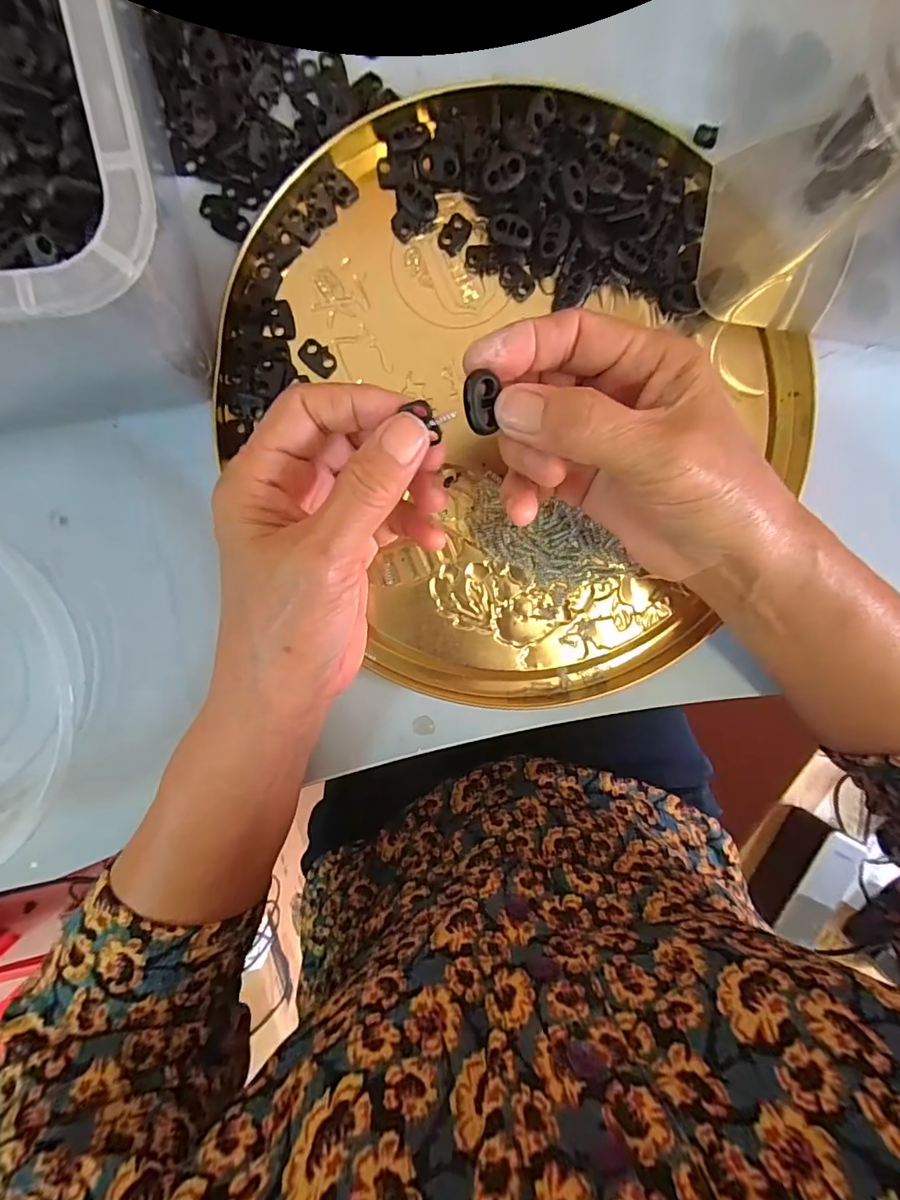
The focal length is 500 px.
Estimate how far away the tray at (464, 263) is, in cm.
25.4
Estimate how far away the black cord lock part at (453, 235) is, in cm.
25.2
